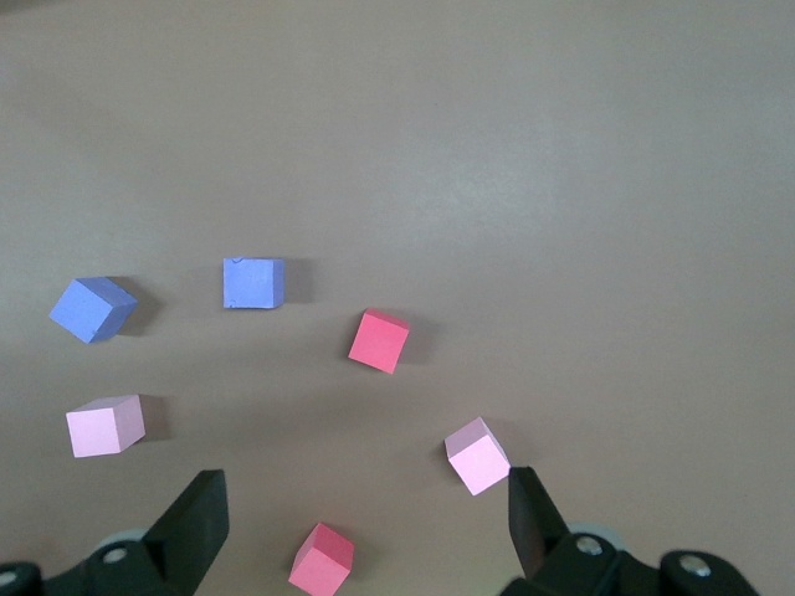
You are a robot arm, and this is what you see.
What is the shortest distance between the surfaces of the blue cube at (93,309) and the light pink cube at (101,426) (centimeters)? 7.8
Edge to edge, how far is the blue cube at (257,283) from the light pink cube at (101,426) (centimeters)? 19.1
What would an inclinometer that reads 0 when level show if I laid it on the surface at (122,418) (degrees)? 90
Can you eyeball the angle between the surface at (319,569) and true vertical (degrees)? 89
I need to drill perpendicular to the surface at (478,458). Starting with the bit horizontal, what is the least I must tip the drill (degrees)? 87
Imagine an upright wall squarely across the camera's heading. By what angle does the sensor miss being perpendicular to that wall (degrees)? 6
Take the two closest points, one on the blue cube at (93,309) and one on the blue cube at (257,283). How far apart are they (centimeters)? 12.9
